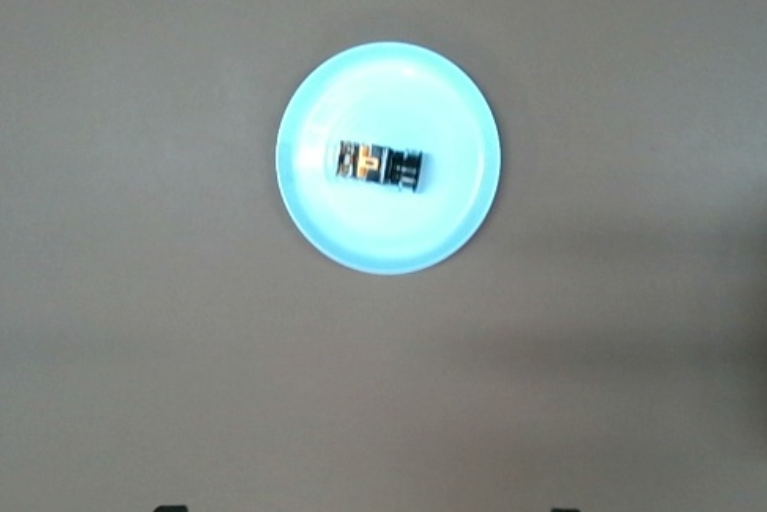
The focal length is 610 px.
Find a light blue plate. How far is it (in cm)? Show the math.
Position in the image: (394, 95)
Edge pixels: (388, 43), (388, 273)
Size in pixels = 273 - 43 = 230 px
True size ≈ 18.6 cm
Distance from the camera = focal length * true size / size in pixels = 610 * 18.6 / 230 = 49.3 cm
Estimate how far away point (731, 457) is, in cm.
55.4
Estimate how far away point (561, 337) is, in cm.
54.1
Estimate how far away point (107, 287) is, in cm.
55.3
